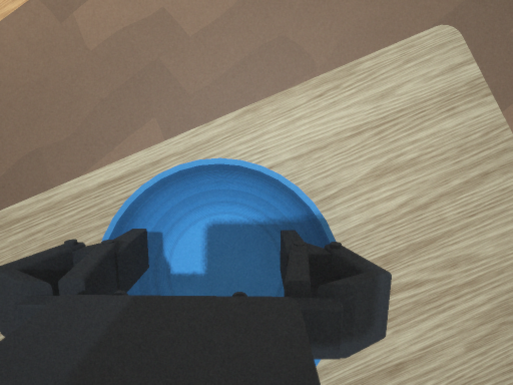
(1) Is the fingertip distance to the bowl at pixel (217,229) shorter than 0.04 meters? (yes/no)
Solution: yes
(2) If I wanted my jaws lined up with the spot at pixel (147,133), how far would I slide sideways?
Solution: left by 0.049 meters
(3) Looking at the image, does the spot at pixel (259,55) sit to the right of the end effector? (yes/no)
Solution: yes
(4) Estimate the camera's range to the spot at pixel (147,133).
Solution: about 0.185 meters
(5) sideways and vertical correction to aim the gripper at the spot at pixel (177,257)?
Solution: left by 0.026 meters, then down by 0.015 meters
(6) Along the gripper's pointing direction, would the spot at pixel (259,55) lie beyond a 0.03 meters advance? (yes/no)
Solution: yes
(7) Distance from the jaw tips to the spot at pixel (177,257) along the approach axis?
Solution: about 0.025 meters
